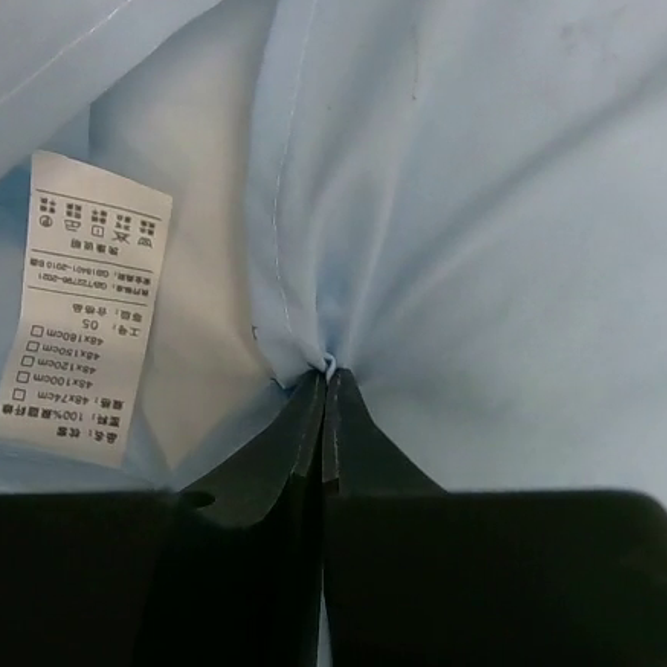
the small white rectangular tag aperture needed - 2.6 centimetres
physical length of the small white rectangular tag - 6.0 centimetres
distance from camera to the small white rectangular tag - 12.6 centimetres
